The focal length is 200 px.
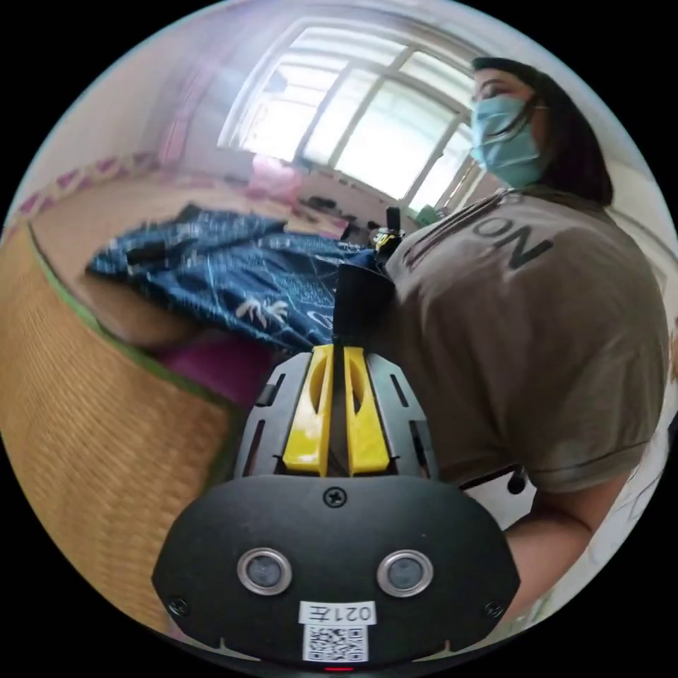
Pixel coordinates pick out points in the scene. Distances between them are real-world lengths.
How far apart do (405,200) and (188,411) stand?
1888 mm

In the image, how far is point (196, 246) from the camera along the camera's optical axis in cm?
38.4

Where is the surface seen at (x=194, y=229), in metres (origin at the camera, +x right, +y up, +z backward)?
(-0.430, 0.335, -0.427)

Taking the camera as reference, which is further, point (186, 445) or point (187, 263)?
point (187, 263)

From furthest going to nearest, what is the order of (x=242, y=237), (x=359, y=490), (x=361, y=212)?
(x=361, y=212) → (x=242, y=237) → (x=359, y=490)

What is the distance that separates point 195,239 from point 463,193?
192.7 cm

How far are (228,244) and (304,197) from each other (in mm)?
1186

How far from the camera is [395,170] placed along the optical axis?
4.085 feet

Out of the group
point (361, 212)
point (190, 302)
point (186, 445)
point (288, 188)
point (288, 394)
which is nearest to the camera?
point (288, 394)

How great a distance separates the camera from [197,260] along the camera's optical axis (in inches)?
13.99

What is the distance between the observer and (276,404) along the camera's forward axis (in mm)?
80

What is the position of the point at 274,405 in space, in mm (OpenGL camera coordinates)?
(-29, -26, -80)

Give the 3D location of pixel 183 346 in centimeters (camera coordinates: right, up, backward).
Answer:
(-22.5, -0.2, -23.1)

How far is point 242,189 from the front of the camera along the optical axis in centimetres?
96.6

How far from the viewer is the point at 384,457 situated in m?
0.062

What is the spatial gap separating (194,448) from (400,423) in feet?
0.697

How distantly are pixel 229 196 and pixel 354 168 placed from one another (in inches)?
43.27

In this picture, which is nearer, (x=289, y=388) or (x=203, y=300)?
(x=289, y=388)

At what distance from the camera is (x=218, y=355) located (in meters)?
0.256

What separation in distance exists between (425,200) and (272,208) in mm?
1319

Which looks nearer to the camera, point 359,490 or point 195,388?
point 359,490

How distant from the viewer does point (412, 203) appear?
140.0 cm

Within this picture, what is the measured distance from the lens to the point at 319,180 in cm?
122.2
